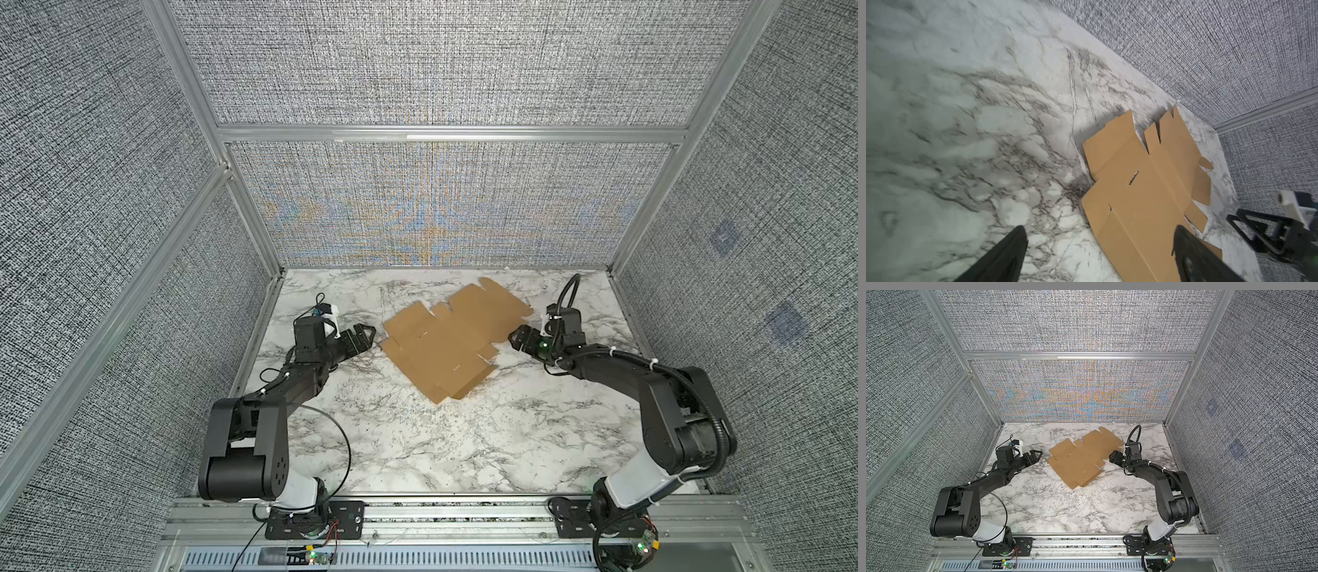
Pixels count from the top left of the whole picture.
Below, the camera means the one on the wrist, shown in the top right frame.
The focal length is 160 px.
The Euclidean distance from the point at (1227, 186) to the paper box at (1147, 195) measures 49.0 centimeters.
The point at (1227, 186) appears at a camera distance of 58.0 centimeters.
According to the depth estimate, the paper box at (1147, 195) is 28.6 centimeters from the camera.
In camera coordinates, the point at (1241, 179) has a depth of 66.9 centimeters.
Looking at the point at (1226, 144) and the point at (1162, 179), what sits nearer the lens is the point at (1162, 179).
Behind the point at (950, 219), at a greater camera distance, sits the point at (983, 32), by 6.1 centimeters.
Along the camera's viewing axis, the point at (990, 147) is 15.8 centimeters out.
